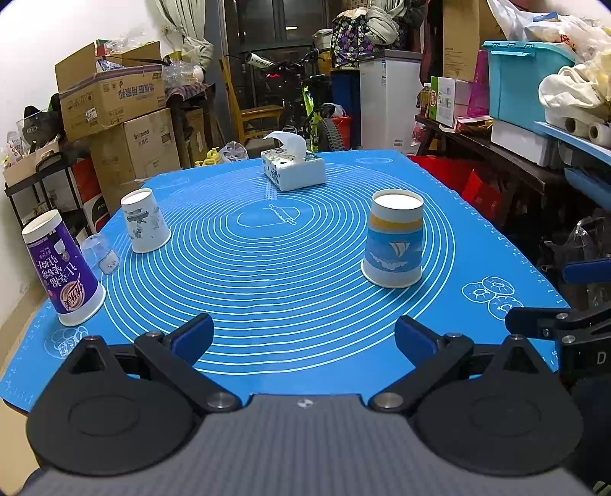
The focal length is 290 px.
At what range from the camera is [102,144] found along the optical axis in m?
0.881

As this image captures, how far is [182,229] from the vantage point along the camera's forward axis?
410mm

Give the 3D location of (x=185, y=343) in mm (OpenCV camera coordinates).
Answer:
(-48, 37, 102)

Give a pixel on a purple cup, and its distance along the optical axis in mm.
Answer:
[63, 267], 223 mm

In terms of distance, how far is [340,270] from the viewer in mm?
310

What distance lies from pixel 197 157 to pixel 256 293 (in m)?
1.615

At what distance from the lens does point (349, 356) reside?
0.215 m

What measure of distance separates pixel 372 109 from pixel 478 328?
1771 mm

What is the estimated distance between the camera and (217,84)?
1829mm

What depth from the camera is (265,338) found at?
9.33 inches

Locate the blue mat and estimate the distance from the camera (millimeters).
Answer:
(275, 275), 310 millimeters

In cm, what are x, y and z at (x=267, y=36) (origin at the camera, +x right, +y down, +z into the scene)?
(-43.7, -234.8, 248.8)

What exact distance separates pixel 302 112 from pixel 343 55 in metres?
0.784

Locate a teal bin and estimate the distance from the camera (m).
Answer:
(523, 80), 0.518 m

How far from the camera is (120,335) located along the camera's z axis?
237 millimetres

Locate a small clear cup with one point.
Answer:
(100, 253)

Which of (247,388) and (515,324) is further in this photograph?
(247,388)

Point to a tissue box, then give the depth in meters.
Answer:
(293, 168), 0.482 meters

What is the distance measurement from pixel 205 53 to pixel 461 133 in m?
1.692

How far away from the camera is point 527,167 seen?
57.7 centimetres

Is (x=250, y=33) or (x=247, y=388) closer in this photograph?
(x=247, y=388)

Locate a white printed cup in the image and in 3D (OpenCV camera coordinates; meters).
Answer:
[144, 221], at (-0.223, -0.037, 0.346)

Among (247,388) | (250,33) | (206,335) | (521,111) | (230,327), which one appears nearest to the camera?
(206,335)
